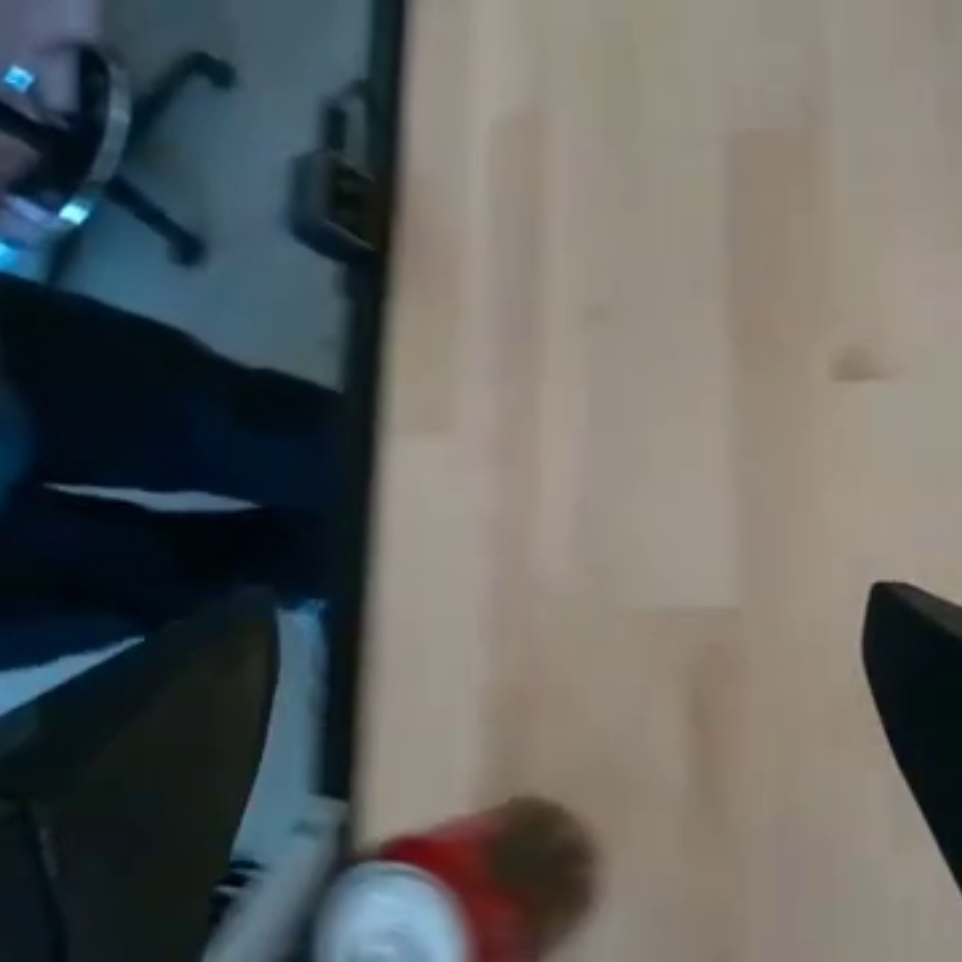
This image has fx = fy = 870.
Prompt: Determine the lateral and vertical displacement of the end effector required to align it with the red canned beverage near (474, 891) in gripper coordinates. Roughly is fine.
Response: 0.02 metres to the left / 0.17 metres down

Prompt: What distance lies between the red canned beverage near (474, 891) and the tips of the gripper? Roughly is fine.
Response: 0.21 metres

